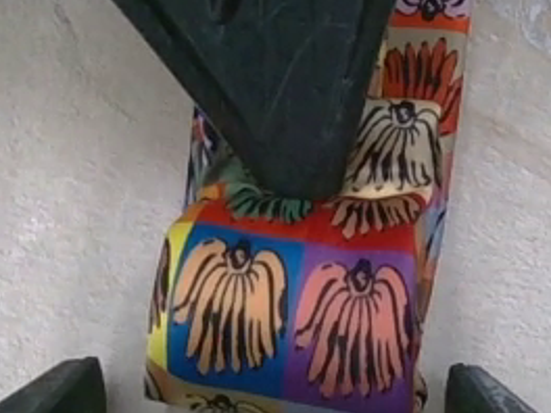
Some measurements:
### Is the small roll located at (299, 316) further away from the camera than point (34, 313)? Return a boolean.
False

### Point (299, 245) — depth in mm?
Looks like 130 mm.

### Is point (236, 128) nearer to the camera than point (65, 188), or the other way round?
That would be point (236, 128).

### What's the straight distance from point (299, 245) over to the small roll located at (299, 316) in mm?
It comes to 10 mm.

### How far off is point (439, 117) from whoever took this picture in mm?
Somewhere near 146 mm.

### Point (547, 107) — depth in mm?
Around 167 mm.

